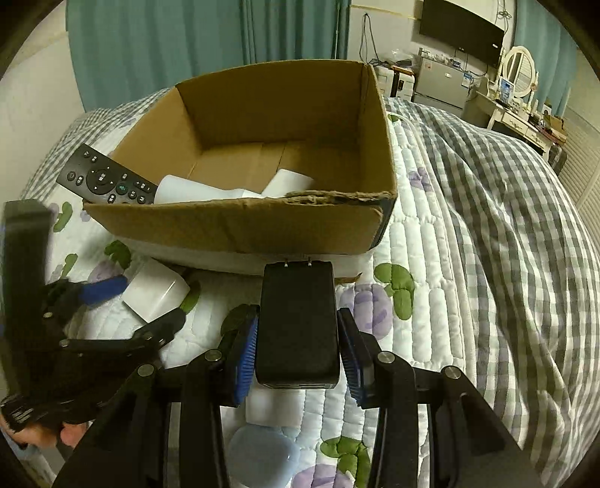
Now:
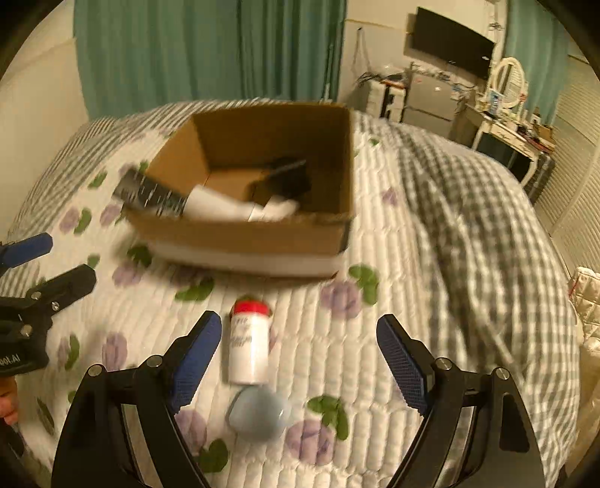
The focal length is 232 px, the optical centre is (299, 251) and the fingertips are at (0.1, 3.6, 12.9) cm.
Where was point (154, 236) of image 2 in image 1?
[120, 228]
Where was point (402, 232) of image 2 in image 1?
[439, 223]
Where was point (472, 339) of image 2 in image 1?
[522, 358]
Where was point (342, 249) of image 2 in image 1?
[377, 240]
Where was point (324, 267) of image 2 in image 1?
[346, 265]
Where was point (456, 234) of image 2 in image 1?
[503, 226]
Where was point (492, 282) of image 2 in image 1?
[544, 286]
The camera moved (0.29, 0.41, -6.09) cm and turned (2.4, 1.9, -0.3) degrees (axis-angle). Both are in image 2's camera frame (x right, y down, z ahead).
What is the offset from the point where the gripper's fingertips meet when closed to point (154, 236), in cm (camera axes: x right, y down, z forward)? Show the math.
Same point in image 1: (120, 228)
Lens distortion: too large to triangulate
Estimated depth ≈ 19.4 cm
Right of the camera ≈ -14.2 cm
Down from the camera ≈ -1.5 cm
Offset = (right, down, depth) − fingertips = (-14.2, -1.5, 19.4) − (0.1, 3.6, 12.9) = (-14.3, -5.1, 6.5) cm
Is that point where the fingertips would close? no
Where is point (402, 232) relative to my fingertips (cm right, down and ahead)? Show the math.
Same point in image 1: (439, 223)
Lens distortion: too large to triangulate
Estimated depth ≈ 25.3 cm
Right of the camera ≈ 12.1 cm
Down from the camera ≈ -2.3 cm
Offset = (right, down, depth) − fingertips = (12.1, -2.3, 25.3) − (0.1, 3.6, 12.9) = (12.0, -5.9, 12.4) cm
Is that point where the fingertips would close? no
